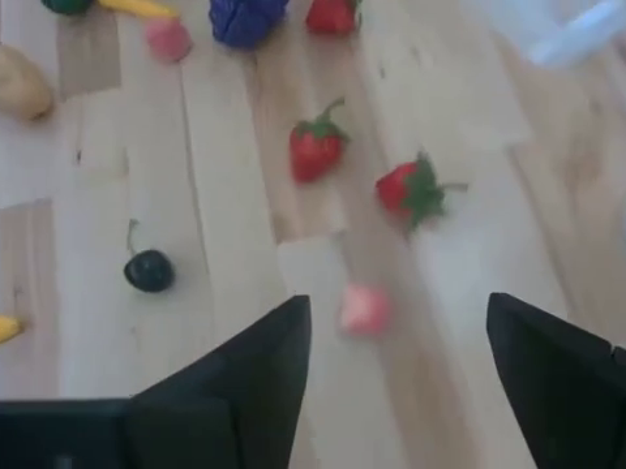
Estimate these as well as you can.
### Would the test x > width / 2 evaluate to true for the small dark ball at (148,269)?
no

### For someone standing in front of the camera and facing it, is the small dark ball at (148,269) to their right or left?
right

